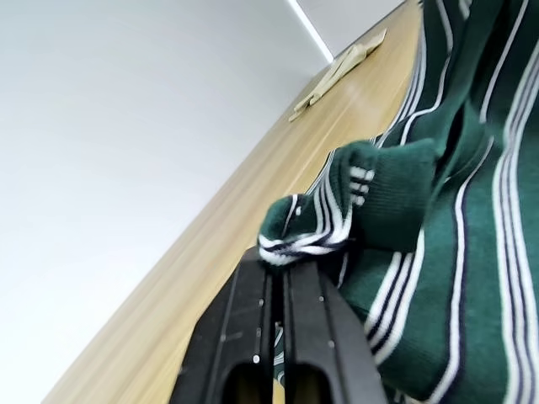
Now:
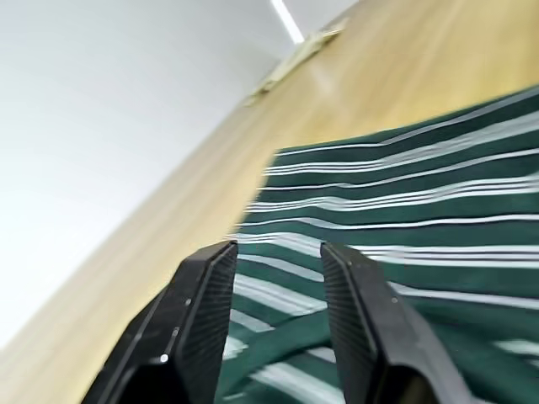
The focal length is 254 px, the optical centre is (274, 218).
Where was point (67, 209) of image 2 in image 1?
[129, 225]
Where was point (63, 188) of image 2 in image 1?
[125, 206]
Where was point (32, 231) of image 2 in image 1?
[99, 247]
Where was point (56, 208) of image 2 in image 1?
[120, 224]
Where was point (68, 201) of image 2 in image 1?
[129, 218]
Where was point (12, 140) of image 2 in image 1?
[80, 164]
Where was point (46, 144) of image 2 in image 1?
[110, 167]
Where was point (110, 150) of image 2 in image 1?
[163, 169]
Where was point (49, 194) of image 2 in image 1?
[113, 211]
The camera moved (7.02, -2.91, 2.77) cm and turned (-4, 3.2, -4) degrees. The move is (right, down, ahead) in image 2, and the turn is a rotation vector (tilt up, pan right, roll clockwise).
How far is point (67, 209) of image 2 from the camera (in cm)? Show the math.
Match in image 1: (129, 225)
Lens distortion: small
Corrected for the turn = (129, 225) rotated by (4, -3.2, 4) degrees = (110, 196)
Disparity in x = 110 - 67 = 43 px
Pixels from centre = 110 - 274 = -164 px
Depth = (focal length * move right - pixels from centre * move ahead) / disparity = (254 * 7.02 - (-164) * 2.77) / 43 = (1783.08 - (-454.28)) / 43 = 2237.36 / 43 = 52.0 cm
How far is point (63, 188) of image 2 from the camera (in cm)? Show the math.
Match in image 1: (125, 206)
Lens distortion: small
Corrected for the turn = (125, 206) rotated by (4, -3.2, 4) degrees = (106, 176)
Disparity in x = 106 - 63 = 43 px
Pixels from centre = 106 - 274 = -168 px
Depth = (focal length * move right - pixels from centre * move ahead) / disparity = (254 * 7.02 - (-168) * 2.77) / 43 = (1783.08 - (-465.36)) / 43 = 2248.44 / 43 = 52.3 cm
